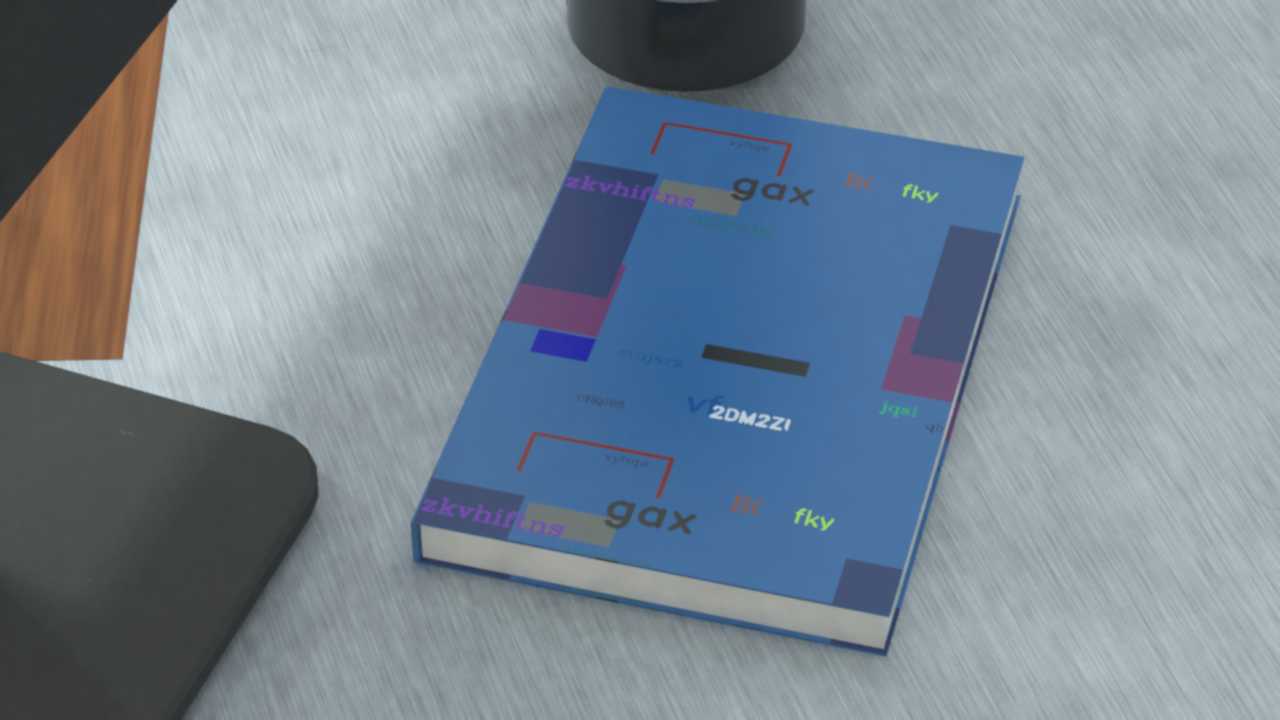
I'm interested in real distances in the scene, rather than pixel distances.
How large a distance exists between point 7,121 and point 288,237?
0.192m

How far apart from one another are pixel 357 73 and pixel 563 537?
26.1cm

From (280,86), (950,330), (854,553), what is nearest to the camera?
(854,553)

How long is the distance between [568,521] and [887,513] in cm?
9.7

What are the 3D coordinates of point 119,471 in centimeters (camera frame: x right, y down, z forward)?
(-16.3, 3.5, 103.4)

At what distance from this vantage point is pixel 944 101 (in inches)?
46.47

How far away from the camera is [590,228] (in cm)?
110.3

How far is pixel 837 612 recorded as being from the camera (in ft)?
3.234

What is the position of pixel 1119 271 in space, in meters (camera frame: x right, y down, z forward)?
(0.161, -0.030, 1.114)

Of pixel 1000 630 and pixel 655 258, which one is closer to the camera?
pixel 1000 630

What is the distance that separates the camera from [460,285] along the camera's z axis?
3.645ft

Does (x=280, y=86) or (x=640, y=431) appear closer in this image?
(x=640, y=431)

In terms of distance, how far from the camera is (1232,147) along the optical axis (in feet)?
3.809

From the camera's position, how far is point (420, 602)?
1007mm

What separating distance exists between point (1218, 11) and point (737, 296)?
0.252m

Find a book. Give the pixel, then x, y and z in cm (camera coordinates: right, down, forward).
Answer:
[728,371], at (2.8, 0.4, 105.3)

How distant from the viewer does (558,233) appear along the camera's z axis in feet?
3.615

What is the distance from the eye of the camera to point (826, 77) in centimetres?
119.1
